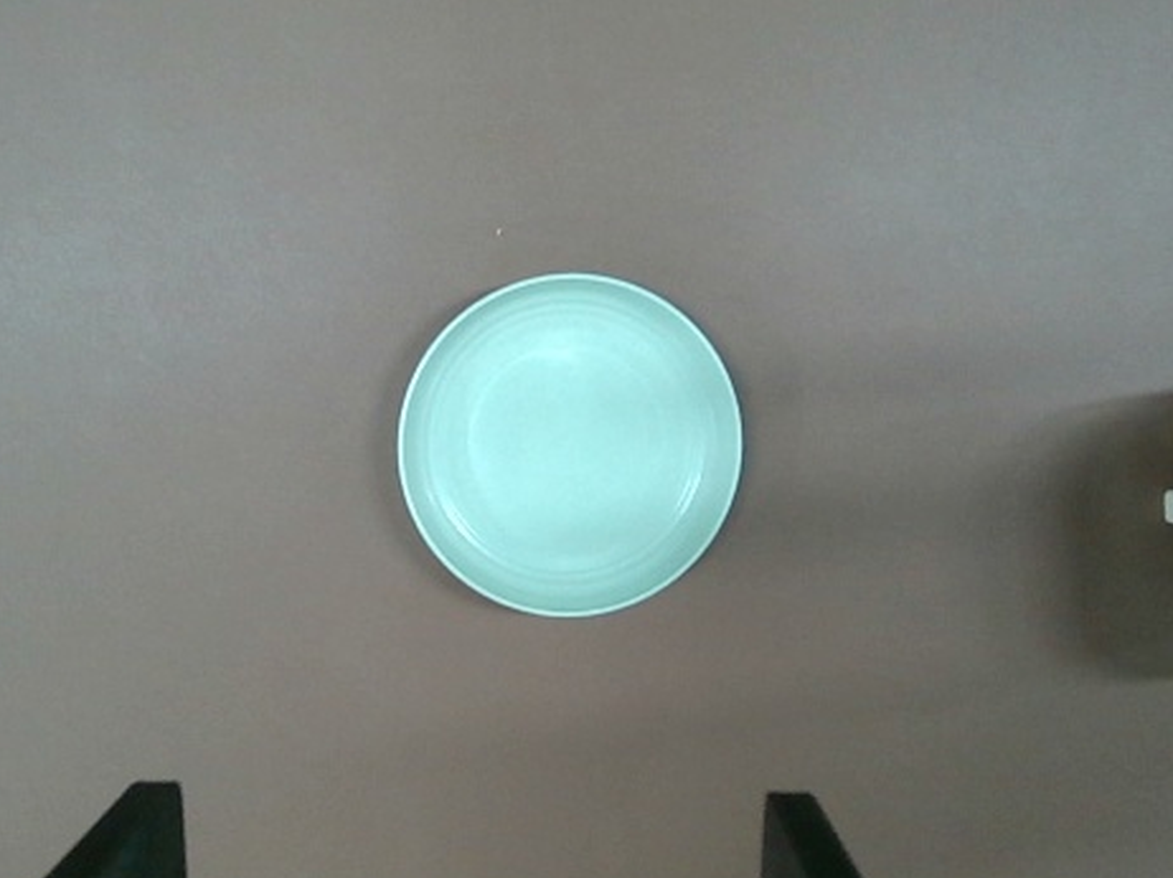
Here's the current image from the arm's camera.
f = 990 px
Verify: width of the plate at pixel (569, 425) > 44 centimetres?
Nope.
